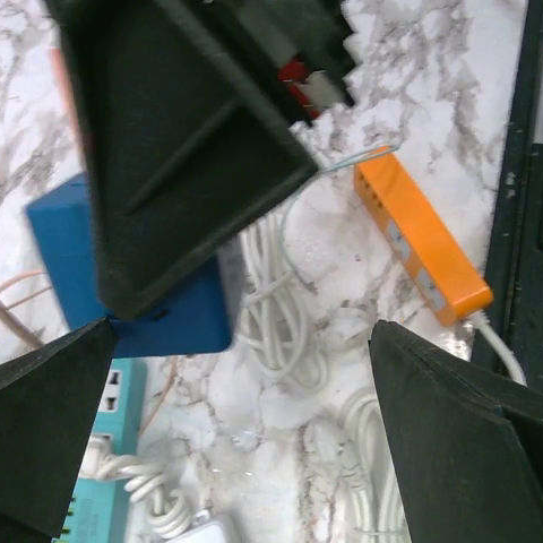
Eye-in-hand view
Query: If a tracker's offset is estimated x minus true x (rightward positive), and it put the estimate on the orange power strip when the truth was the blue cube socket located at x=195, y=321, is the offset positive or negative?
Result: Positive.
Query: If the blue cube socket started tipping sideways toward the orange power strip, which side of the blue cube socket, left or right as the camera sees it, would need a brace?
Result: Right.
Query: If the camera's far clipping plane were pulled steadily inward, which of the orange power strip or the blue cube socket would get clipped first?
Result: The orange power strip.
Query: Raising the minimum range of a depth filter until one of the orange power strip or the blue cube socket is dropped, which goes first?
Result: The blue cube socket.
